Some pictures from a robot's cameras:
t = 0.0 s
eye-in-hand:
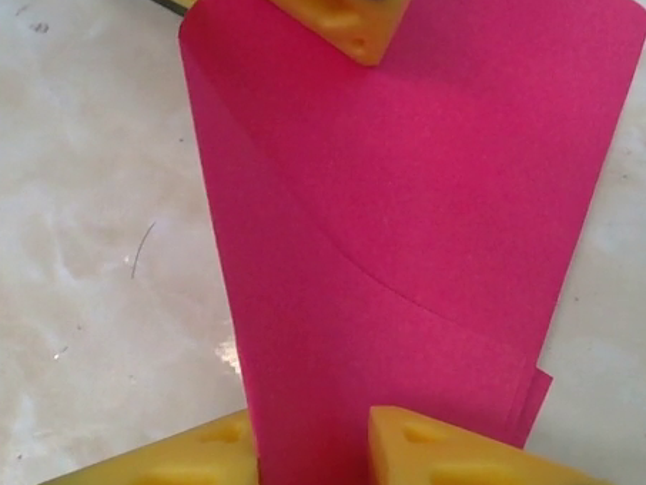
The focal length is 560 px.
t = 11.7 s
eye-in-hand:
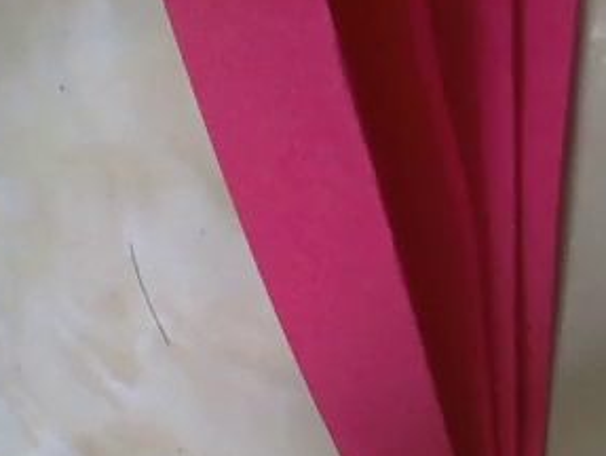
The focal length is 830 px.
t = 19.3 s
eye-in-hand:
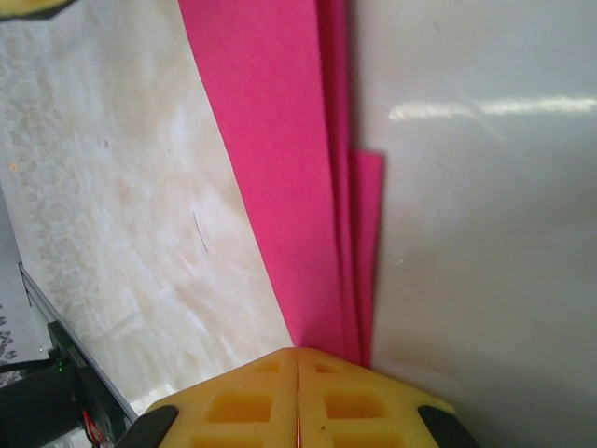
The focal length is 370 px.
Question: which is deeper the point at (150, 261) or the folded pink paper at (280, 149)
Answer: point at (150, 261)

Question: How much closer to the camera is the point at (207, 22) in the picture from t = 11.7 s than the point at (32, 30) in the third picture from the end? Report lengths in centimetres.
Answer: 6.8

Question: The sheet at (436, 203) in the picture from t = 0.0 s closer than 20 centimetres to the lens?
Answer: Yes.

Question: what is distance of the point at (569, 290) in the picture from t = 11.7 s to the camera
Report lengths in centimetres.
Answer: 6.2

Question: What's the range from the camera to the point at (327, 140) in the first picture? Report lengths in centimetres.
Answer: 12.3

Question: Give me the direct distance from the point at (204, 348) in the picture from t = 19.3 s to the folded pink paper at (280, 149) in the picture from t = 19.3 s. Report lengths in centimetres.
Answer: 8.6

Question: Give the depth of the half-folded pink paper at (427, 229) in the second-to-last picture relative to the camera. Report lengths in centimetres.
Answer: 6.8

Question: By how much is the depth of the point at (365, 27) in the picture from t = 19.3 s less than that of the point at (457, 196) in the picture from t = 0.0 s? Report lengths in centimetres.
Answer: 5.8

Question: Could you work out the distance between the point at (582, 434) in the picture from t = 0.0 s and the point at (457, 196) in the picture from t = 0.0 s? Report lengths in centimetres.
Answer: 5.1

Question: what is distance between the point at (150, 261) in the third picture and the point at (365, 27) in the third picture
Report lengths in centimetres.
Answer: 12.4

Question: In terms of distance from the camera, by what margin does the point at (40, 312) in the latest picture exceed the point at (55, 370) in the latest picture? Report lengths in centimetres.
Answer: 14.9

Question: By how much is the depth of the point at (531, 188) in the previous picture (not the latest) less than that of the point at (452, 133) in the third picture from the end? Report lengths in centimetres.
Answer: 6.1

